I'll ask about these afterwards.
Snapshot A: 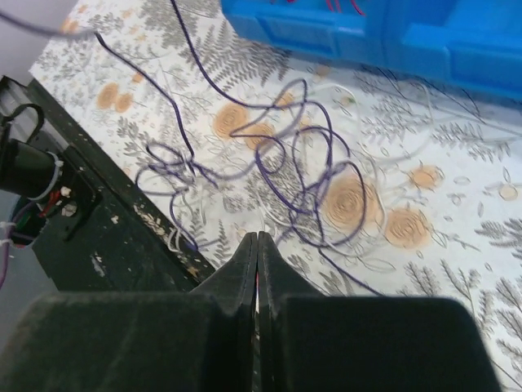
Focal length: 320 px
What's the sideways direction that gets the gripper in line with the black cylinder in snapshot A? left
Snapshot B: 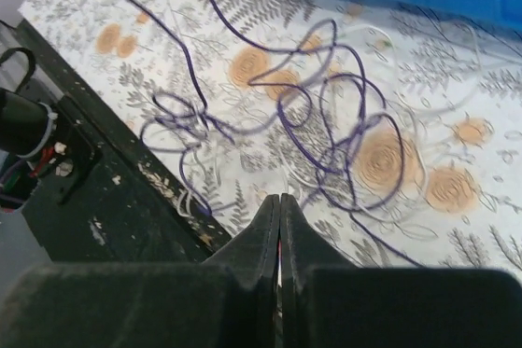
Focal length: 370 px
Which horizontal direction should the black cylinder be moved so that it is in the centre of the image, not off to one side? right
